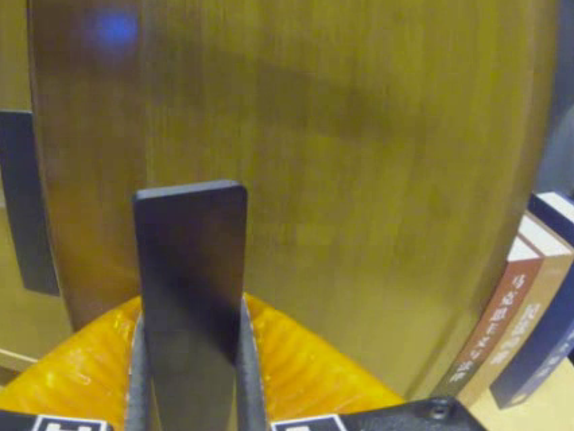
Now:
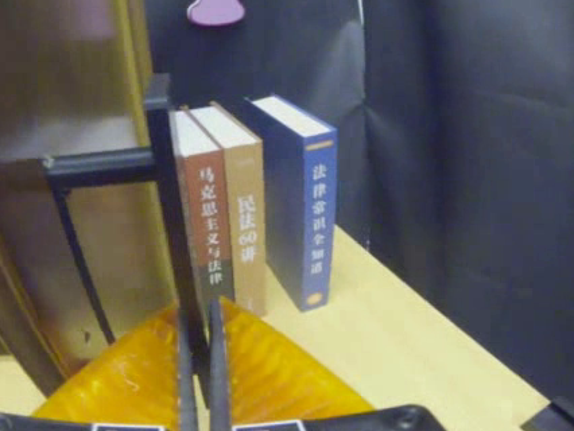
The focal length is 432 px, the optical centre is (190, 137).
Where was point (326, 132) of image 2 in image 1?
out of view
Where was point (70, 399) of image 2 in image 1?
on the gripper
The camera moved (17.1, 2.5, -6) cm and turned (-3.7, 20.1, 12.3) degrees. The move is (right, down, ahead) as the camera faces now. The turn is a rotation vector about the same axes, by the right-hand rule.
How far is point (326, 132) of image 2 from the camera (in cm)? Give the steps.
In image 1: out of view, so can't triangulate
Depth ≈ 40.5 cm
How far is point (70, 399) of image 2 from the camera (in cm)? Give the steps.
In image 1: it moves with the camera, so can't triangulate
Depth ≈ 8.0 cm
